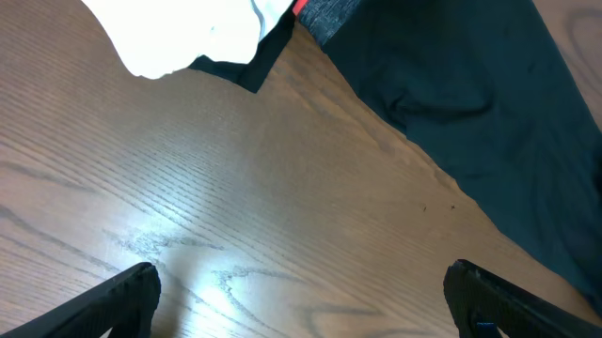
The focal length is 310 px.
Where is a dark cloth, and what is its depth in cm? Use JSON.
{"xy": [452, 66], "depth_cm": 34.1}
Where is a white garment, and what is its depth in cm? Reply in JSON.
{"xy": [164, 32], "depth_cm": 24.9}
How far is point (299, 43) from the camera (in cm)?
31.7
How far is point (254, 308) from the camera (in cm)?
36.4
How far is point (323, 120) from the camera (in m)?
0.335
